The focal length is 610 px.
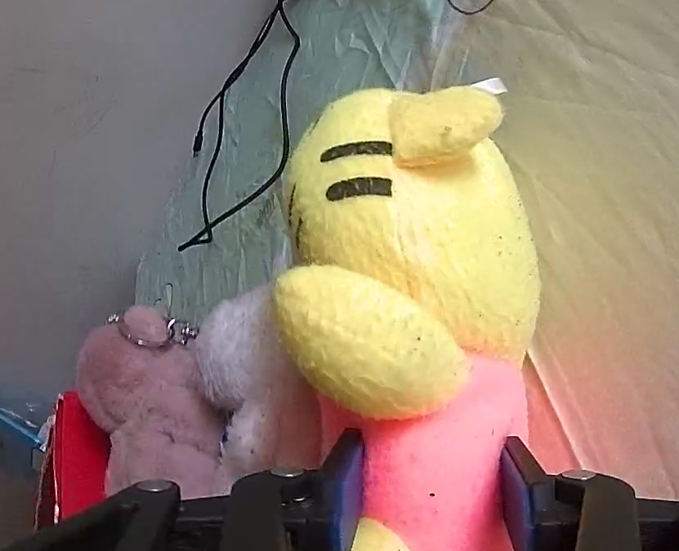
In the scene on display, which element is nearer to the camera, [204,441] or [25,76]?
[204,441]

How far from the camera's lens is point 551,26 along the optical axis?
226 millimetres

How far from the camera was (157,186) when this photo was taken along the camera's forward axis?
2.385ft

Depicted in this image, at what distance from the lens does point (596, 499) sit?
0.083 metres

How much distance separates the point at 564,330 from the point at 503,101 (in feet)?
0.348

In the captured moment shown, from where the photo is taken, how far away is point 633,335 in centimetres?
16.8

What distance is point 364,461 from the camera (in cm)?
12.1

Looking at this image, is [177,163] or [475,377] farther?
[177,163]

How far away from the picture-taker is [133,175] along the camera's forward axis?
0.707 metres

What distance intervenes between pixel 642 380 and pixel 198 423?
179 mm

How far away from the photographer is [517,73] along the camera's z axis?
0.786 feet

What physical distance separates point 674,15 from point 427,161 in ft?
0.405

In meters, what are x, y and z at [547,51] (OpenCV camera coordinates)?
(0.082, -0.092, 0.226)

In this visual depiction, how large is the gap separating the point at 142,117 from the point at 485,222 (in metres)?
0.604

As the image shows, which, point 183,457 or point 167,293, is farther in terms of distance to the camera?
point 167,293

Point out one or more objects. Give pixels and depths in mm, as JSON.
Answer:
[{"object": "yellow plush toy", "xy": [416, 242], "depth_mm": 123}]

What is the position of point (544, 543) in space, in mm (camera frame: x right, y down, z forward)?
(33, 45, 90)

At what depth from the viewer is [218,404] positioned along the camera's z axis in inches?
9.60
